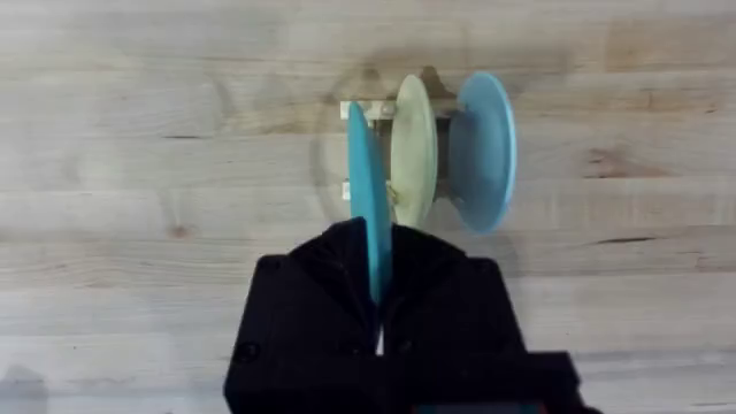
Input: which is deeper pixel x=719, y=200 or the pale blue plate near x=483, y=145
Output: pixel x=719, y=200
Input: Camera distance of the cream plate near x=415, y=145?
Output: 0.281 metres
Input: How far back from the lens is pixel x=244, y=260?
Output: 0.384 metres
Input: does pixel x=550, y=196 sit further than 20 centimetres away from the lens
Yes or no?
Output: yes
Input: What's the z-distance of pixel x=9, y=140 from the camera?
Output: 0.363 metres
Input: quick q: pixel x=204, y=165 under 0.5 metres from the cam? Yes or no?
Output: yes
